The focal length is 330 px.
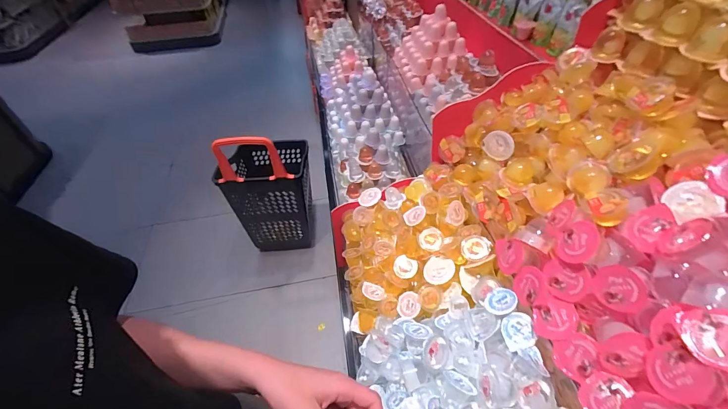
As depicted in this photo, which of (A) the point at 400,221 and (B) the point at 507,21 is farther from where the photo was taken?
(B) the point at 507,21

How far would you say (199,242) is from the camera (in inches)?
87.75

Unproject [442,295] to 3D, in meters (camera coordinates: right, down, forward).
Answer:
(0.138, 0.161, 0.581)

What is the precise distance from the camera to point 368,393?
37.1 cm

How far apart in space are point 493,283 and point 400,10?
1.138 meters

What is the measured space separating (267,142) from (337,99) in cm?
32.5

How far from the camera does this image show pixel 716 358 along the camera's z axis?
1.010ft

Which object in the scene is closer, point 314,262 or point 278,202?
point 278,202

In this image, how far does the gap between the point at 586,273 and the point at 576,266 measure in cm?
1.3

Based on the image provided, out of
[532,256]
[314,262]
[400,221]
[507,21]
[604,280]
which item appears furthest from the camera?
[314,262]

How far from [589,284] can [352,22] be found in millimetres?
1701

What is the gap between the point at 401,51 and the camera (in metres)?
1.097

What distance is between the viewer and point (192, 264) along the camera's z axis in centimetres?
224.5

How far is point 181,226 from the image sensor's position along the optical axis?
2196 mm

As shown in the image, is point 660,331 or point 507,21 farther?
point 507,21

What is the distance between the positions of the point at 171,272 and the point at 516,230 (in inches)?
90.95

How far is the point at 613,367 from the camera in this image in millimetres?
376

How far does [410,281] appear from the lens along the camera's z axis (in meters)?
0.633

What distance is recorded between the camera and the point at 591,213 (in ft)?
1.465

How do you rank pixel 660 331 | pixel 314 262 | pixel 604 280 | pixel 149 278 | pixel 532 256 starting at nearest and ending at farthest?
pixel 660 331 → pixel 604 280 → pixel 532 256 → pixel 314 262 → pixel 149 278

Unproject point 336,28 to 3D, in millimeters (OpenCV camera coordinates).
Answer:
(-128, -819, 1526)

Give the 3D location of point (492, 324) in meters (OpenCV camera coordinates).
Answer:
(0.193, 0.179, 0.492)

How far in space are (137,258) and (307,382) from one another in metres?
2.318
